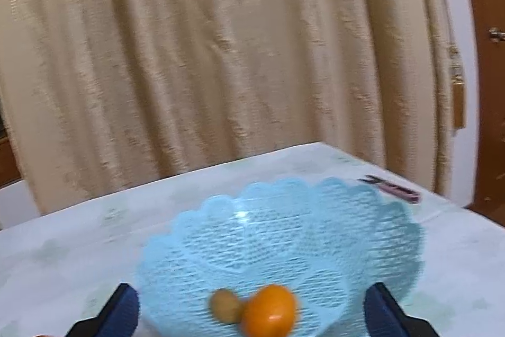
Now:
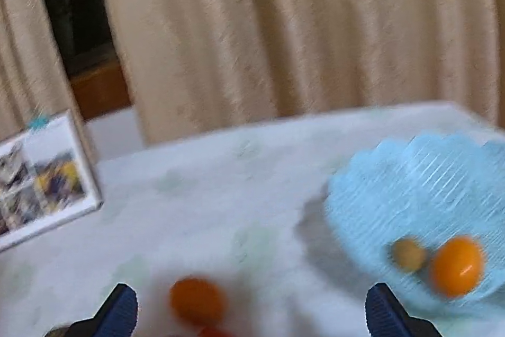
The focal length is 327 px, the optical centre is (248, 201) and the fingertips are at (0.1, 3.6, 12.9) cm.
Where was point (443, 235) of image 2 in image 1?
[273, 281]
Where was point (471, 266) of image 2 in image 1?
[283, 311]
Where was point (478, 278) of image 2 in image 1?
[295, 322]
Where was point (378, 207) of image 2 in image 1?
[204, 264]
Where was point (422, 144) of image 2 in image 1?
[254, 194]
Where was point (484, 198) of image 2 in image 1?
[323, 236]
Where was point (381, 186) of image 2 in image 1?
[207, 242]
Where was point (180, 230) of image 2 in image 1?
[50, 296]
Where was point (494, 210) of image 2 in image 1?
[335, 246]
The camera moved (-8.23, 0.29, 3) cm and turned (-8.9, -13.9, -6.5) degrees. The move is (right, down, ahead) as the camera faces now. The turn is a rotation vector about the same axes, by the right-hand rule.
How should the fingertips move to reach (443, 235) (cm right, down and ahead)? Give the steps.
In image 1: (273, 281)
Lens distortion: too large to triangulate
Depth by eye: about 23.8 cm
Right of the camera: about 16.4 cm
Down from the camera: about 2.8 cm
From the fingertips = (right, down, depth) - fingertips = (16.4, 2.8, 23.8) - (0.1, 3.6, 12.9) = (16.3, -0.8, 10.9) cm
Between the fingers? no
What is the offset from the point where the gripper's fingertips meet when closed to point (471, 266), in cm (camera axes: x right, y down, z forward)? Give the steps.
In image 1: (283, 311)
Lens distortion: too large to triangulate
Depth by eye: about 17.4 cm
Right of the camera: about 14.6 cm
Down from the camera: about 4.3 cm
From the fingertips = (right, down, depth) - fingertips = (14.6, 4.3, 17.4) - (0.1, 3.6, 12.9) = (14.5, 0.7, 4.5) cm
Between the fingers? no
